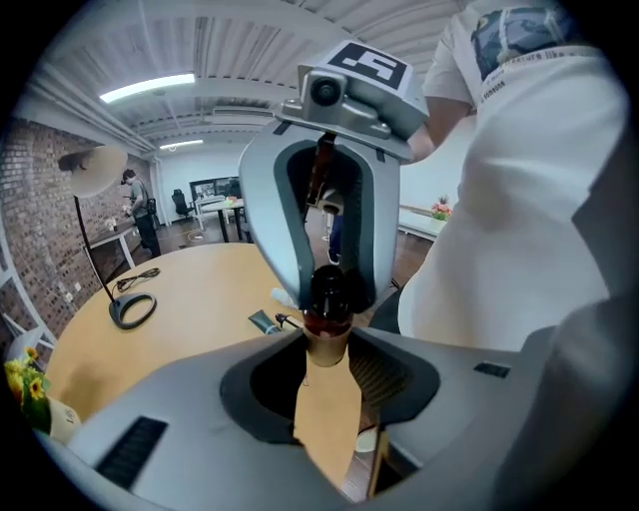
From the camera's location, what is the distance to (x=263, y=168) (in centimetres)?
8.3

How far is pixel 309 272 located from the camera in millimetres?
79

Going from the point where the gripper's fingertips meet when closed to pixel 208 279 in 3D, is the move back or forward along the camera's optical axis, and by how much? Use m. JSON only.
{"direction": "forward", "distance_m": 0.313}

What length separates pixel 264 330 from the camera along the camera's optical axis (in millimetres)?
274

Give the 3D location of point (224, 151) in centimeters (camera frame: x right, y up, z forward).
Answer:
(-327.3, 332.4, 394.0)

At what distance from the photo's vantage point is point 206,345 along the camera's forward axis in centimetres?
23.0

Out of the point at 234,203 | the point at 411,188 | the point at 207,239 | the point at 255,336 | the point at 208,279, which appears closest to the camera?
the point at 255,336

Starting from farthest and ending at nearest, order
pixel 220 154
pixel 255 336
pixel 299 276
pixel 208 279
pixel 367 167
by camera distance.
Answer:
pixel 220 154
pixel 208 279
pixel 255 336
pixel 367 167
pixel 299 276

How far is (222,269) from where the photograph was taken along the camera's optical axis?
0.48 meters

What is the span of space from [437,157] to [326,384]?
4517mm

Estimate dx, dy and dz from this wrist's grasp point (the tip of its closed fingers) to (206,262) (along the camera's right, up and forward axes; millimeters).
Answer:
(-475, 4, 406)

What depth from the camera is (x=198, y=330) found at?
25.6cm

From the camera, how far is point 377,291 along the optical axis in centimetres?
8.0

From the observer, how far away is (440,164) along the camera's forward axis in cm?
278.0

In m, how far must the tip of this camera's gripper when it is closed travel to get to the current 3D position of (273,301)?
0.30

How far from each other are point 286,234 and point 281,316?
27.4cm

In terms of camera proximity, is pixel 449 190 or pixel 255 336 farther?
pixel 449 190

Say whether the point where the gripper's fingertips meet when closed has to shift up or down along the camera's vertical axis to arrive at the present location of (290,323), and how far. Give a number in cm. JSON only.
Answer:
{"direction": "down", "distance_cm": 9.2}

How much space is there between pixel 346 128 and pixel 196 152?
20.103ft

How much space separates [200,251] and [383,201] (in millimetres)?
813

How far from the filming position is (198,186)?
397.4cm

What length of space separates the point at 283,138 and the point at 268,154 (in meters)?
0.02

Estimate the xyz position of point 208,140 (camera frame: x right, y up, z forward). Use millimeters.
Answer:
(-3706, 3595, 3507)

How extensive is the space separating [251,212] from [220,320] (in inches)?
13.50

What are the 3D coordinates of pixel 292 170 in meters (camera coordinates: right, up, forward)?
(-0.021, 0.057, 0.097)

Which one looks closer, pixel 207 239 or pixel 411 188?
pixel 207 239

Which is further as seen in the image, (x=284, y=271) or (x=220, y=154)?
(x=220, y=154)
